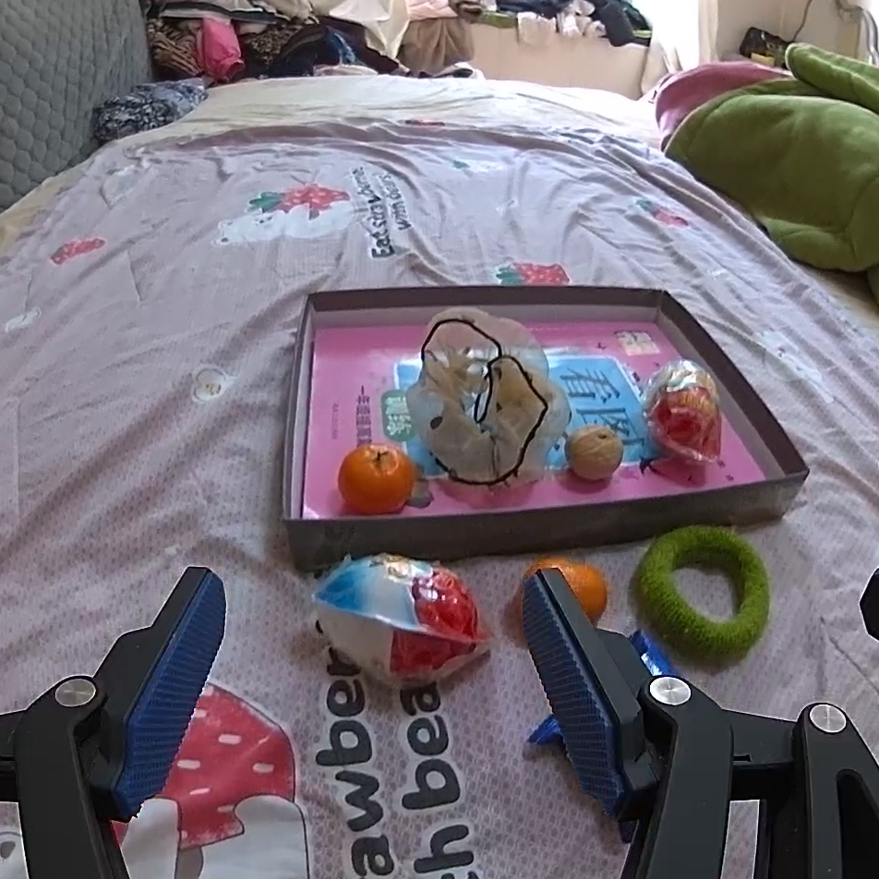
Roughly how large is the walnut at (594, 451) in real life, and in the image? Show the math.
Physical size ≈ 3.3 cm
Endpoints: (594, 423), (594, 483)
Apparent size = 483 − 423 = 60 px
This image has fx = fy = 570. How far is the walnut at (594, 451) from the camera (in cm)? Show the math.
Depth = focal length × physical size ÷ apparent size = 570 × 3.3 ÷ 60 = 31.4 cm
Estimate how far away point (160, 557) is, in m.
0.273
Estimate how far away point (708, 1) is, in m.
1.803
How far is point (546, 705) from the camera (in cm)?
21.1
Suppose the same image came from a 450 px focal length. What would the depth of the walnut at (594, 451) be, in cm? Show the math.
Depth = focal length × physical size ÷ apparent size = 450 × 3.3 ÷ 60 = 24.8 cm
